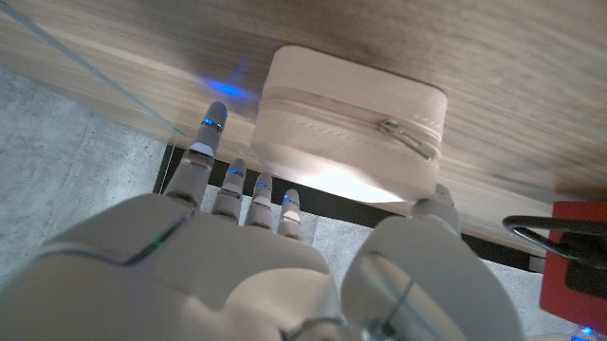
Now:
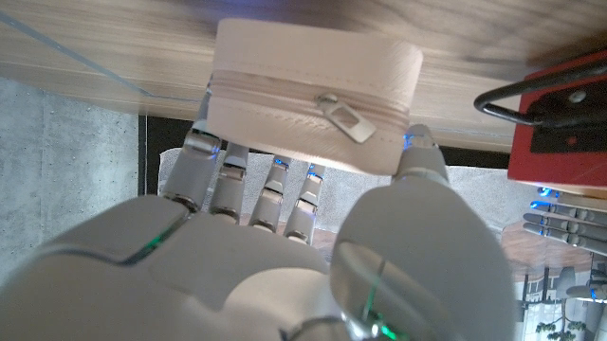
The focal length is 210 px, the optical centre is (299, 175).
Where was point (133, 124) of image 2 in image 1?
[159, 151]
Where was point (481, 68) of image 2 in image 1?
[509, 185]
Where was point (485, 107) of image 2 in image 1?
[515, 229]
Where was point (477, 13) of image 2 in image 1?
[510, 148]
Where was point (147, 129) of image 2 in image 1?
[171, 158]
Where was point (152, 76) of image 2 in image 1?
[192, 123]
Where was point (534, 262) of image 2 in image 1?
out of view
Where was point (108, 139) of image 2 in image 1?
[133, 161]
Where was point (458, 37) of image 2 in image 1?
[489, 159]
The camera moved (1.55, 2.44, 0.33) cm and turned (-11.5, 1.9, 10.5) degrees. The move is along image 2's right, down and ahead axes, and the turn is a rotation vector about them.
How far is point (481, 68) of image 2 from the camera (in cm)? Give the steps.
Match in image 1: (509, 185)
Lens distortion: small, but non-square pixels can throw off triangulation
Depth by eye ≈ 19.1 cm
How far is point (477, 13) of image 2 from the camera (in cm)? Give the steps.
Match in image 1: (510, 148)
Lens distortion: small, but non-square pixels can throw off triangulation
Depth by eye ≈ 12.8 cm
